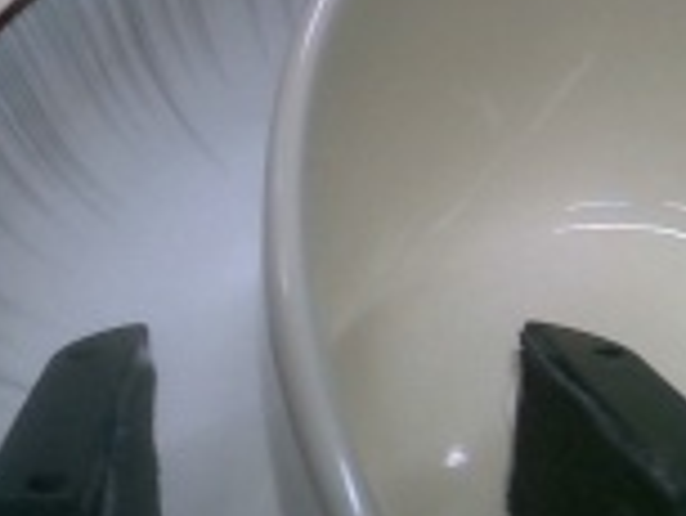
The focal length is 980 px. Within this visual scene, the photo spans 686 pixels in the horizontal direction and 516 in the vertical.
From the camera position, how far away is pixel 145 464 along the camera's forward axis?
90 mm

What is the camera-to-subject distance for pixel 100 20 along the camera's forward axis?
137mm

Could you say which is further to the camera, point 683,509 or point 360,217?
point 360,217

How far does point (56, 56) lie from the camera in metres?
0.132

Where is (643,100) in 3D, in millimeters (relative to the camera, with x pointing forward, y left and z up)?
(158, -46, 24)

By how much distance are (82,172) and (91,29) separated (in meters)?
0.020

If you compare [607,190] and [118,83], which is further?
[607,190]

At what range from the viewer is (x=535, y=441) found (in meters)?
0.096

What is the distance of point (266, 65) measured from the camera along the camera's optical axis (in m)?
0.156

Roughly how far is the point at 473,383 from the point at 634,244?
0.042 metres

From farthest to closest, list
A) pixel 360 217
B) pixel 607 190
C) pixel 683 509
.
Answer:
pixel 607 190 > pixel 360 217 > pixel 683 509

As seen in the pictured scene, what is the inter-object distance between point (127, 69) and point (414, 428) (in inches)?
2.58

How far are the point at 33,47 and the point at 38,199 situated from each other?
20 mm

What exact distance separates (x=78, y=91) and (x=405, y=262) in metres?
0.052

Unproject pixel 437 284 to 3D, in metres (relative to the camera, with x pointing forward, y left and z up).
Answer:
(0.147, -0.014, -0.004)

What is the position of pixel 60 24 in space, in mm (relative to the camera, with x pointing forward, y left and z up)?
(132, 38, 32)

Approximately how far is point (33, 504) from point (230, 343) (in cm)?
7.2

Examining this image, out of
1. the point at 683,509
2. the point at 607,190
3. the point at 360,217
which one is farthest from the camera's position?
the point at 607,190

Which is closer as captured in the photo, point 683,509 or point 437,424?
point 683,509

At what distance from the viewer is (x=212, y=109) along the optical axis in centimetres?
15.1

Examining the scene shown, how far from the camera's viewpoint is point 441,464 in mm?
125

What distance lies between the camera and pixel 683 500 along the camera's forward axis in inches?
2.85

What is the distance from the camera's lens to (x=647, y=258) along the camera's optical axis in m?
0.161
